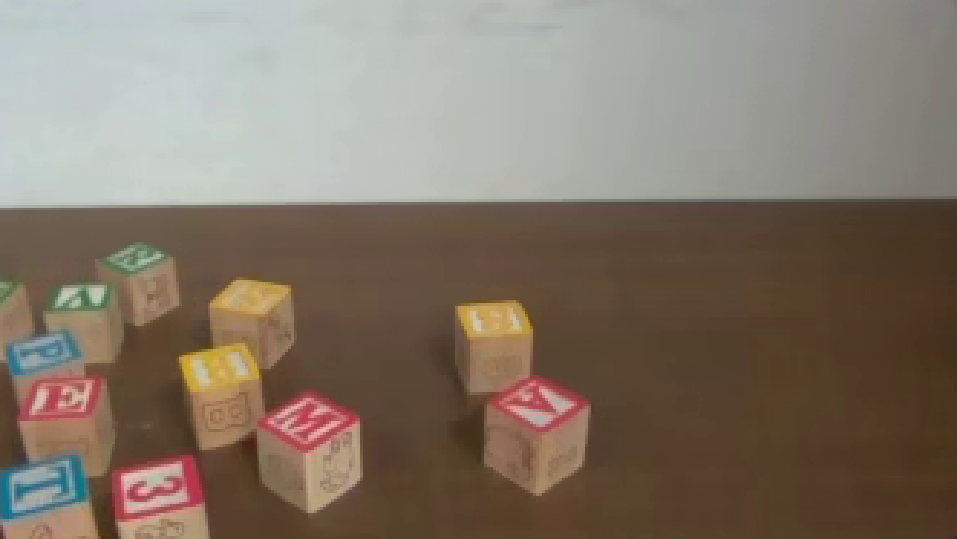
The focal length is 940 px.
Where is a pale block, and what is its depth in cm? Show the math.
Position in the image: (534, 413)
Opposite edges: (516, 482), (555, 383)
Span in the image = √((555 − 516)² + (482 − 383)²) = 106 px
Real span ≈ 4.2 cm
Depth = focal length × real span ÷ span in the image = 940 × 4.2 ÷ 106 = 37.2 cm
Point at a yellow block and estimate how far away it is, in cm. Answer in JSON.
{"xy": [220, 370], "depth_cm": 39.8}
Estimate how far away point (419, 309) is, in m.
0.502
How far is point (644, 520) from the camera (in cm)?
35.5
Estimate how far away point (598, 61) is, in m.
0.580
